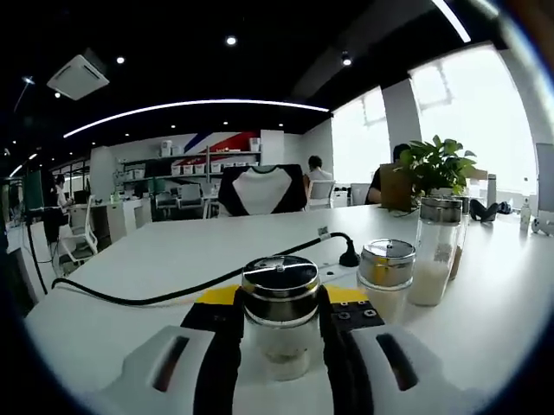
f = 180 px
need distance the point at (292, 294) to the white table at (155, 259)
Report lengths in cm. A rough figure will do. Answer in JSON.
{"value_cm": 34}
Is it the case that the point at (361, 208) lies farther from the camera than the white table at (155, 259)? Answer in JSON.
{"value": true}
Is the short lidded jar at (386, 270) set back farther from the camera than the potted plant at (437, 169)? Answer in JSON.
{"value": false}
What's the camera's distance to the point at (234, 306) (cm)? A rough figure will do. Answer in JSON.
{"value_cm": 8}
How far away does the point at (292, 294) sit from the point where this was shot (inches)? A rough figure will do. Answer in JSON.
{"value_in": 3}
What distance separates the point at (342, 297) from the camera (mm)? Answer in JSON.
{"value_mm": 83}
